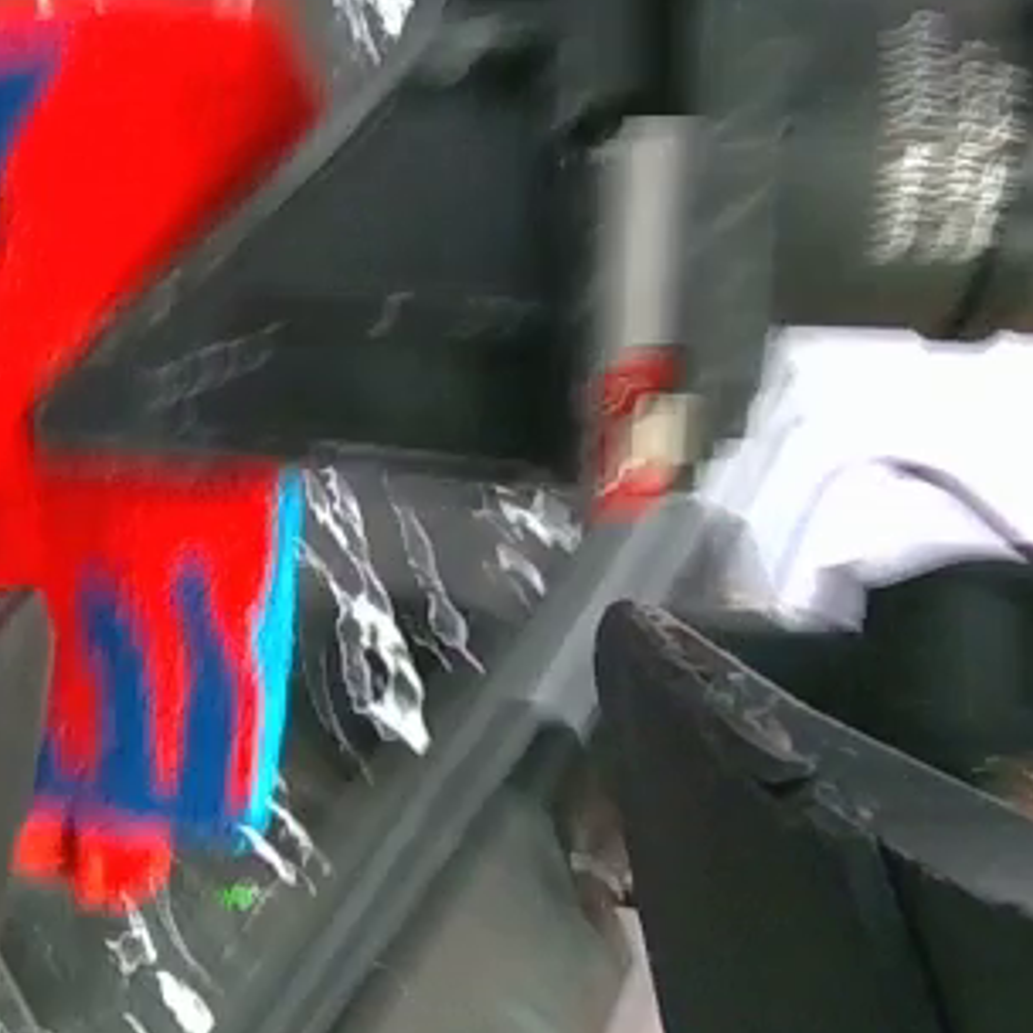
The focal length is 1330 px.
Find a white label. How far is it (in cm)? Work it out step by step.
Position in the image: (949, 96)
Endpoints: (943, 263), (955, 46)
Apparent size = sqrt((955 - 943)**2 + (263 - 46)**2) = 217 px
Real size ~ 2.8 cm
Distance = focal length * real size / apparent size = 1330 * 2.8 / 217 = 17.2 cm
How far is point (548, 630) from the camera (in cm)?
42.4
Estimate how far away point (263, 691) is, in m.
0.216
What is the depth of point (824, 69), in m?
0.170
